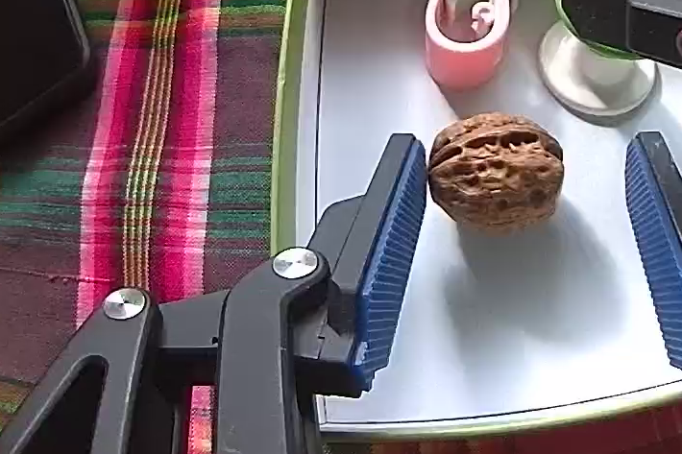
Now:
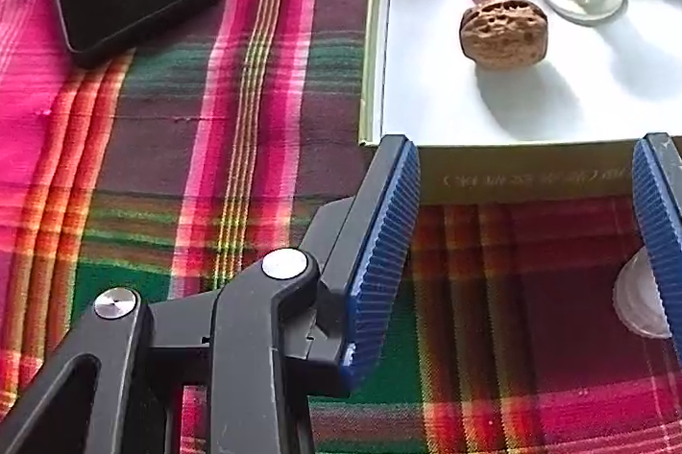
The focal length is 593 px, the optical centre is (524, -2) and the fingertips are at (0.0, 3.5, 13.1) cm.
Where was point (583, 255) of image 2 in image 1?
out of view
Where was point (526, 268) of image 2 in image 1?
out of view
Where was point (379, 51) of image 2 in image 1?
[301, 182]
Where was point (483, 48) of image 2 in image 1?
[469, 210]
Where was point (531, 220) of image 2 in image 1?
[542, 448]
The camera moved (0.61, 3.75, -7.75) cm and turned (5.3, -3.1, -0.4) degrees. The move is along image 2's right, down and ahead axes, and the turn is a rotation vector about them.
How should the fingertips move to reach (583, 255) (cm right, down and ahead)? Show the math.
Same point in image 1: out of view, so can't triangulate
Depth by eye ≈ 16.3 cm
Right of the camera ≈ 1.8 cm
Down from the camera ≈ 7.6 cm
From the fingertips = (right, down, depth) − fingertips = (1.8, 7.6, 16.3) − (0.0, 3.5, 13.1) = (1.8, 4.1, 3.2) cm
Between the fingers? no
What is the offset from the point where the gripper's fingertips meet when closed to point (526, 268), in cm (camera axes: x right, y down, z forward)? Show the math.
Same point in image 1: out of view, so can't triangulate
Depth by eye ≈ 15.9 cm
Right of the camera ≈ 0.1 cm
Down from the camera ≈ 7.8 cm
From the fingertips = (right, down, depth) − fingertips = (0.1, 7.8, 15.9) − (0.0, 3.5, 13.1) = (0.1, 4.3, 2.8) cm
Between the fingers? no
